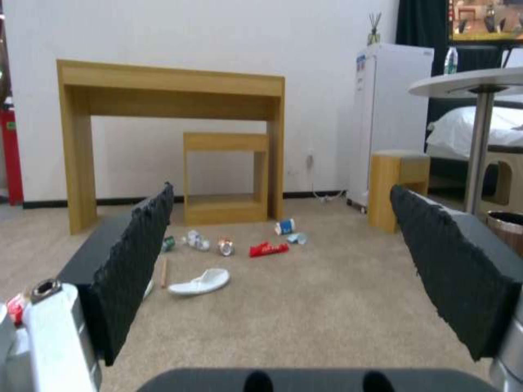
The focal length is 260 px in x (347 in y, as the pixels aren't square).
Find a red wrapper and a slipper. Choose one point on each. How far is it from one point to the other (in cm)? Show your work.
Red wrapper: pixel (262, 249), depth ≈ 137.1 cm
Slipper: pixel (215, 278), depth ≈ 110.0 cm
Difference in the image plane ≈ 20.5 cm
Depth difference = 137.1 − 110.0 = 27.1 cm
Straight-line distance = √(difference in the image plane² + depth difference²) = √(20.5² + 27.1²) = 34.0 cm
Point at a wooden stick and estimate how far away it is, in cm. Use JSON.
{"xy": [164, 264], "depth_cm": 124.0}
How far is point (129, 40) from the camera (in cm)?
205.6
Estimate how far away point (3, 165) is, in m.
2.12
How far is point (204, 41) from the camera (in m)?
2.19
